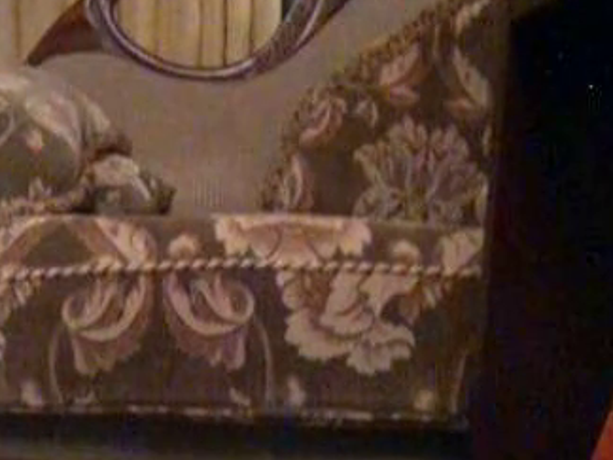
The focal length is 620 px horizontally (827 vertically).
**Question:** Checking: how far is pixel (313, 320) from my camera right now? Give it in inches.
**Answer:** 35.0 in

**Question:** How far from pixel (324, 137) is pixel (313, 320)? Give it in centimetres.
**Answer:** 68.2 cm

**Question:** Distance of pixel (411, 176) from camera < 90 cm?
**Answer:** No

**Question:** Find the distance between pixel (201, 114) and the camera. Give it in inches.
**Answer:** 69.2 in

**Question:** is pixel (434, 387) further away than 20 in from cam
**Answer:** Yes

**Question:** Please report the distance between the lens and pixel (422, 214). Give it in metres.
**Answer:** 1.460 m

